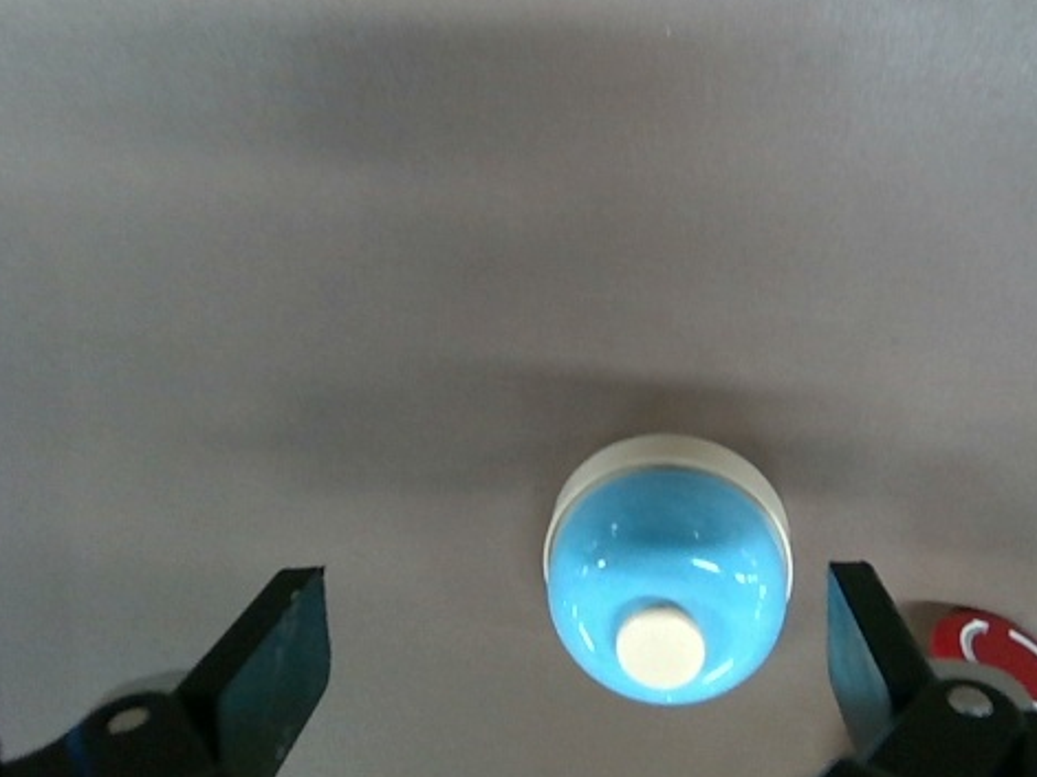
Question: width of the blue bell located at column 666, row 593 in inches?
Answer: 2.3

